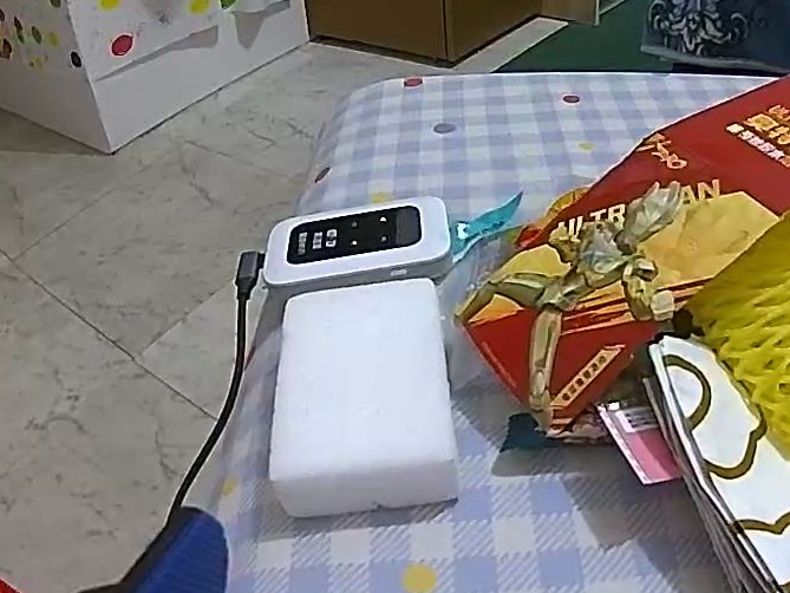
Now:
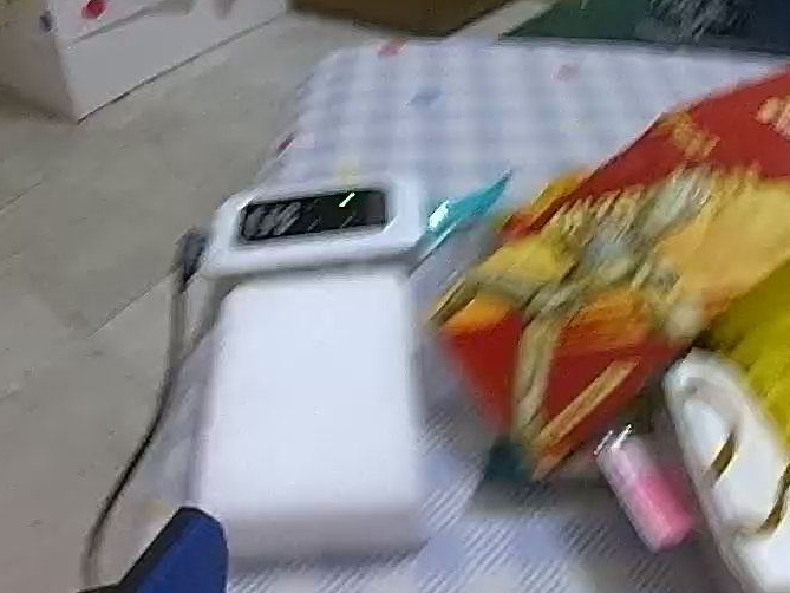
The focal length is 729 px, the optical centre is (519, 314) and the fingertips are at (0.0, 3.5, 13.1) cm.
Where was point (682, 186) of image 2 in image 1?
[660, 197]
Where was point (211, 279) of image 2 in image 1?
[272, 289]
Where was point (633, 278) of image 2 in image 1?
[621, 274]
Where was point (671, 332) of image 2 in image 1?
[652, 317]
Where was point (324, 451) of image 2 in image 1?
[374, 424]
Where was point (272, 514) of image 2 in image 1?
[331, 479]
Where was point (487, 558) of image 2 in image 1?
[510, 507]
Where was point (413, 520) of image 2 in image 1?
[450, 478]
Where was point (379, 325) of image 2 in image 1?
[417, 323]
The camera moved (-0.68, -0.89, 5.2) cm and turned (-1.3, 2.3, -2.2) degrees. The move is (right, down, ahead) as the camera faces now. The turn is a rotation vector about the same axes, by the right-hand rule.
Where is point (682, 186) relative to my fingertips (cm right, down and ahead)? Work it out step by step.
Same point in image 1: (660, 197)
Lens distortion: small
Corrected for the turn = (660, 197) rotated by (1.3, -2.3, 2.2) degrees = (635, 186)
Shift in x = 635 − 682 = -47 px
Pixels from centre = 635 − 519 = 116 px
Depth = (focal length × move right − pixels from centre × move ahead) ÷ shift = (729 × (-0.68) − 116 × 5.2) ÷ (-47) = (-495.72 − 603.2) ÷ (-47) = -1098.92 ÷ (-47) = 23.4 cm
Right of the camera ≈ 5.4 cm
Down from the camera ≈ -4.2 cm
Offset = (right, down, depth) − fingertips = (5.4, -4.2, 23.4) − (0.0, 3.5, 13.1) = (5.4, -7.7, 10.3) cm
Between the fingers? no
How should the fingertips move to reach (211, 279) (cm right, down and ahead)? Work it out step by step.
Same point in image 1: (272, 289)
Lens distortion: too large to triangulate
Depth ≈ 29.2 cm
Right of the camera ≈ -13.2 cm
Down from the camera ≈ -1.5 cm
Offset = (right, down, depth) − fingertips = (-13.2, -1.5, 29.2) − (0.0, 3.5, 13.1) = (-13.2, -5.0, 16.1) cm
Between the fingers? no
